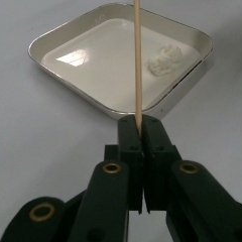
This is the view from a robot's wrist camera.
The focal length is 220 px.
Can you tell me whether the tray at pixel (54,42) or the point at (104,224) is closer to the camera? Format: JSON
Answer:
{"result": "point at (104,224)"}
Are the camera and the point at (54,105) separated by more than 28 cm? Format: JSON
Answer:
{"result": false}
